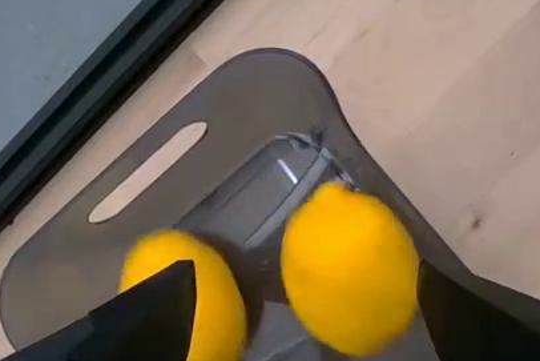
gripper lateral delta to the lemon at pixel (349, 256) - 2 cm to the right
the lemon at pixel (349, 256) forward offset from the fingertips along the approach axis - 4 cm
